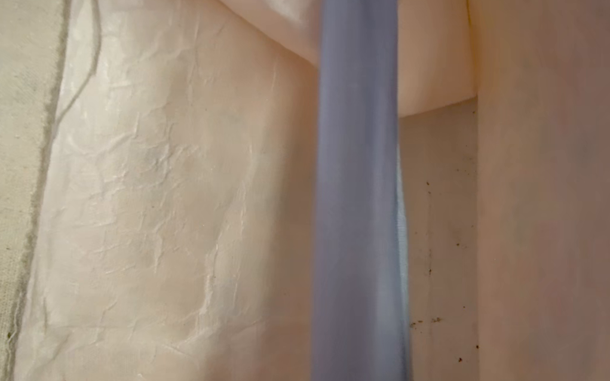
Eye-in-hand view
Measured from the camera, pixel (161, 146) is 152 mm away.
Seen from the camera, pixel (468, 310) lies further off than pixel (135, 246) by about 74 mm.
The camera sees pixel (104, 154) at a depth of 145 mm.
